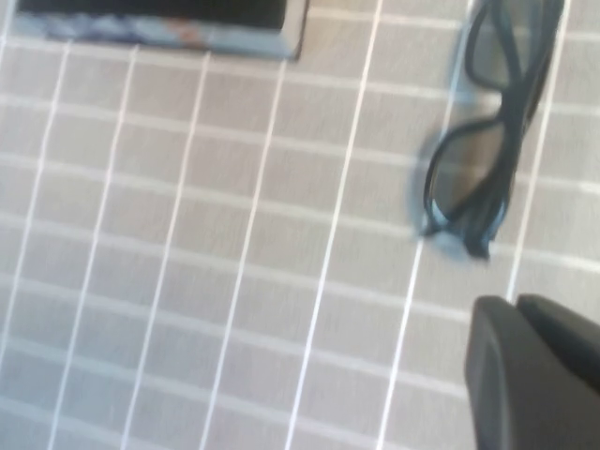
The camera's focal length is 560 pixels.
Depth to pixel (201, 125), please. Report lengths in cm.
34.5
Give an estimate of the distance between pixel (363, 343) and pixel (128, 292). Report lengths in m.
0.146
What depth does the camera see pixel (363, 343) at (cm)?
31.1
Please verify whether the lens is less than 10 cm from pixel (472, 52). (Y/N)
N.
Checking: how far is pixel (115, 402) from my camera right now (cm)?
34.2
